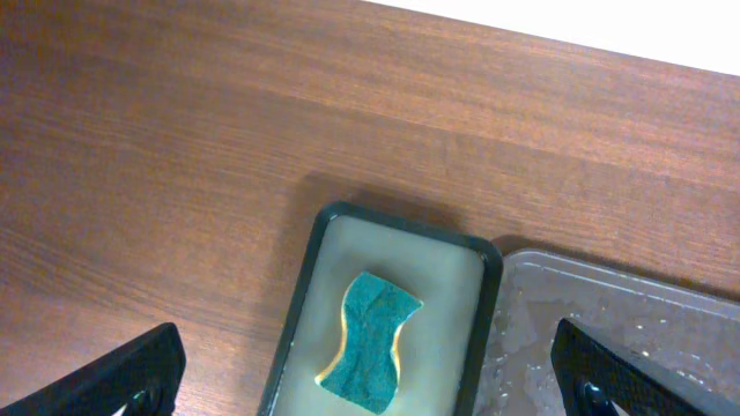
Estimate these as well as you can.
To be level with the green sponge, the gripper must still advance 17.3 cm.
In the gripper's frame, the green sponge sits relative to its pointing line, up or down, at 22.1 cm down.
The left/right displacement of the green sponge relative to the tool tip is 0.9 cm left.
